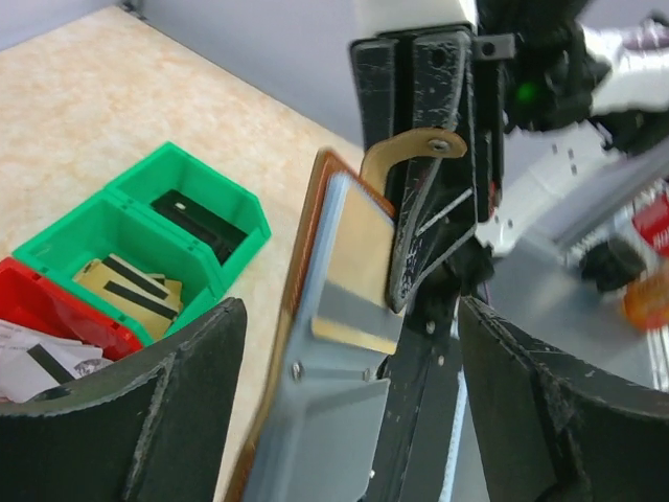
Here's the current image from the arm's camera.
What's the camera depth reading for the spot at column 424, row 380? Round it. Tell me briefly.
25 inches, roughly.
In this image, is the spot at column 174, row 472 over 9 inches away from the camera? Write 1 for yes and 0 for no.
0
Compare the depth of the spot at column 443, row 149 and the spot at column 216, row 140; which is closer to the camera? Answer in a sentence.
The nearer one is the spot at column 443, row 149.
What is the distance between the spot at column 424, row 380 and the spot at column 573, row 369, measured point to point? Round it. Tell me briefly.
Around 22 inches.
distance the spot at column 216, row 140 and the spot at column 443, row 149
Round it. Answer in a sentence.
I get 25 inches.
